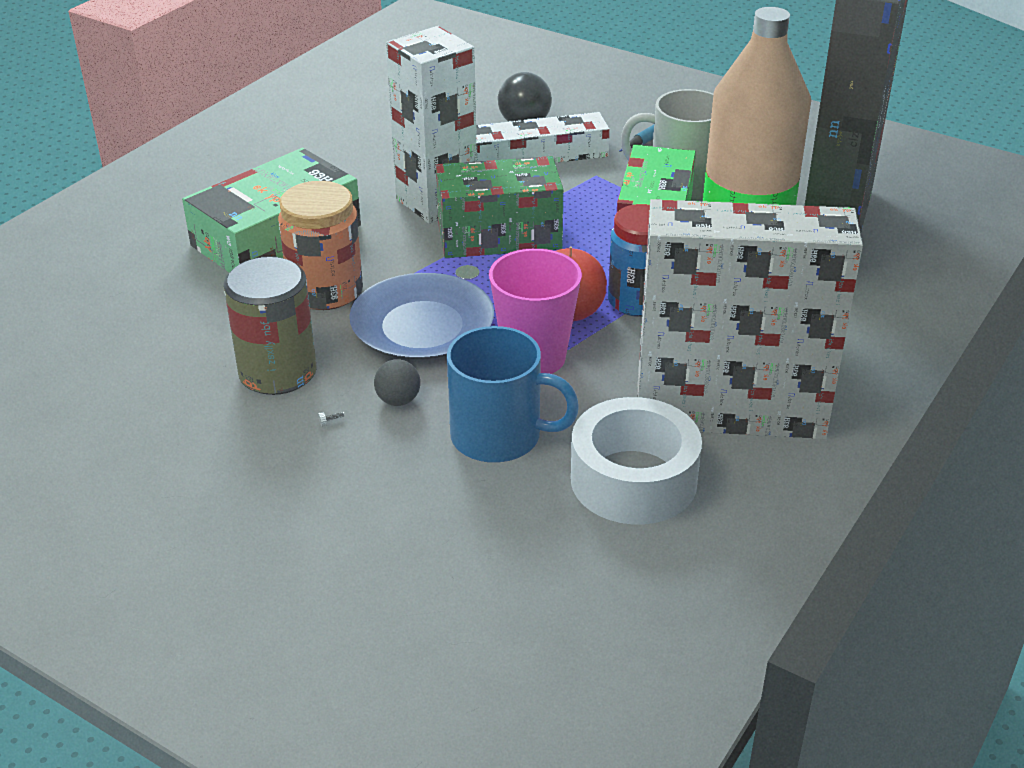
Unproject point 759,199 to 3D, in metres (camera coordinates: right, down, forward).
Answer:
(0.228, -0.170, 1.239)

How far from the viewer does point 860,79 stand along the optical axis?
1263 mm

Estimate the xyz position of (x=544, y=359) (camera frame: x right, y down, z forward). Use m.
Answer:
(0.030, -0.023, 1.261)

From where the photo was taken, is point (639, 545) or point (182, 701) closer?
point (182, 701)

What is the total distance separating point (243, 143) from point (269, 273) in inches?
18.62

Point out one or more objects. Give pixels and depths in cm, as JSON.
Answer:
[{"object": "box", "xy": [747, 313], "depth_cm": 112.7}]

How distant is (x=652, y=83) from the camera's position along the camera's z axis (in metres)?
1.761

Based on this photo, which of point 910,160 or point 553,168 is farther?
point 910,160

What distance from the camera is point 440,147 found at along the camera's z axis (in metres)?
1.444

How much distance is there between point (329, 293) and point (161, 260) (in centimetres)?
21.6

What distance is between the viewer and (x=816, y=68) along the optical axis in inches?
149.44

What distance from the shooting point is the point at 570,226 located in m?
1.486

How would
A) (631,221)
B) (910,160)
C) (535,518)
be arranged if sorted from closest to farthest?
(535,518), (631,221), (910,160)

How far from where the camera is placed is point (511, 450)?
117.7 cm

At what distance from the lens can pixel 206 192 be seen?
4.687 feet

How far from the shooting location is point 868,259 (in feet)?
4.701

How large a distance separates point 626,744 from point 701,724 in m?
0.057

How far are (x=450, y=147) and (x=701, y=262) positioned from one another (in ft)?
1.461
